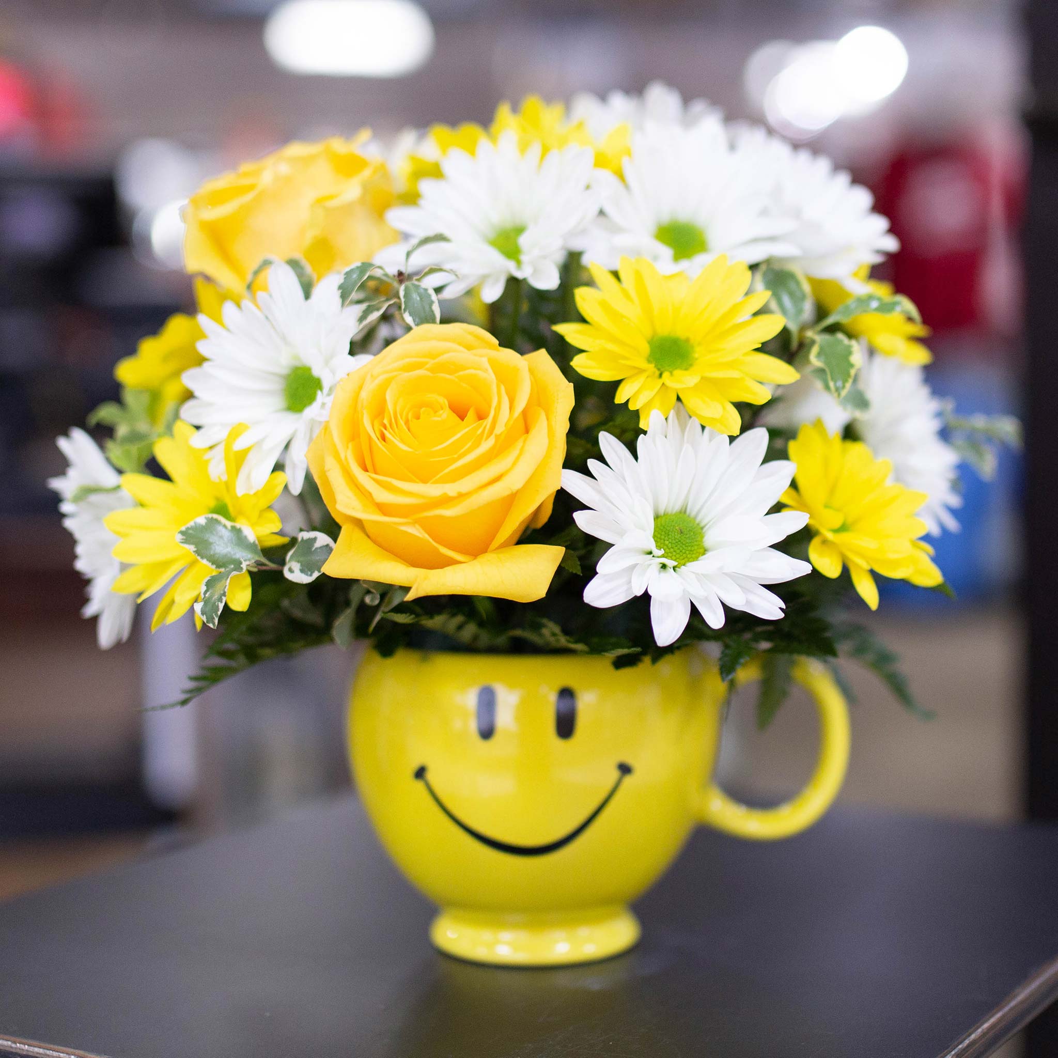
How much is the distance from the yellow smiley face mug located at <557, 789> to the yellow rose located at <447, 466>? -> about 4.2 inches
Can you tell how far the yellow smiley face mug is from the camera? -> about 21.7 inches
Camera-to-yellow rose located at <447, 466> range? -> about 19.7 inches
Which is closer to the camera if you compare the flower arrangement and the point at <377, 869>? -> the flower arrangement
